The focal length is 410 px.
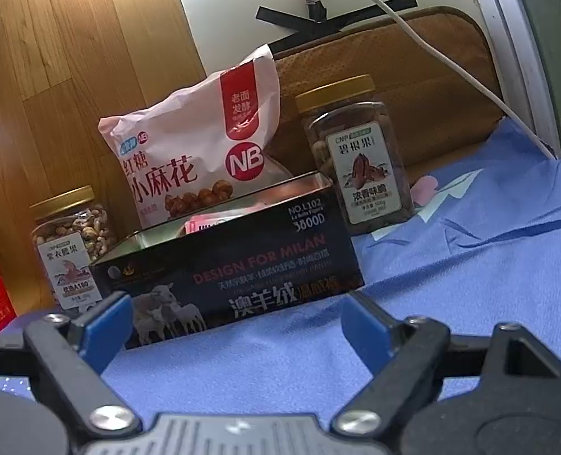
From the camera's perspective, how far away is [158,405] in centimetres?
23.8

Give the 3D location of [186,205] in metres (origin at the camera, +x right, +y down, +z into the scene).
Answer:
(-0.106, -0.025, 0.465)

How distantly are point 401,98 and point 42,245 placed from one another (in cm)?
49.2

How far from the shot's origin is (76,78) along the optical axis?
0.501m

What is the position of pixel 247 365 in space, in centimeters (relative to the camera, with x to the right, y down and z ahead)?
(-2.0, 8.8, 25.7)

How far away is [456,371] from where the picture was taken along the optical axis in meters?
0.088

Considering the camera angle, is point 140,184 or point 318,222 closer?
point 318,222

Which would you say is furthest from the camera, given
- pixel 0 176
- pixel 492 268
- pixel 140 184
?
pixel 0 176

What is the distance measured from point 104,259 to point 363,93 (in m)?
0.306

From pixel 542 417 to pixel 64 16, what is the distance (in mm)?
631

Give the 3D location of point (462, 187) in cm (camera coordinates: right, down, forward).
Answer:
(19.8, -4.0, 42.3)

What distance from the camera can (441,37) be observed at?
19.62 inches

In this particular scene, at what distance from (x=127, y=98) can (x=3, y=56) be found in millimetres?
221

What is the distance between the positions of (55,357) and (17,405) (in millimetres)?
20

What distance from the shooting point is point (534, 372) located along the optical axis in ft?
0.241

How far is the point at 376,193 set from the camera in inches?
17.36

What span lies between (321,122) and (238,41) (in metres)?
0.183

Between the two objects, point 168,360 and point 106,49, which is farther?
point 106,49

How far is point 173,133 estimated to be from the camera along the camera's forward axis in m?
0.470

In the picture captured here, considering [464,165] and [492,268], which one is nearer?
[492,268]

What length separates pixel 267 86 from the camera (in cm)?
46.6

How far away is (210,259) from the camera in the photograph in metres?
0.308

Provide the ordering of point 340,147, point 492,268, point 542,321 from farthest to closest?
1. point 340,147
2. point 492,268
3. point 542,321
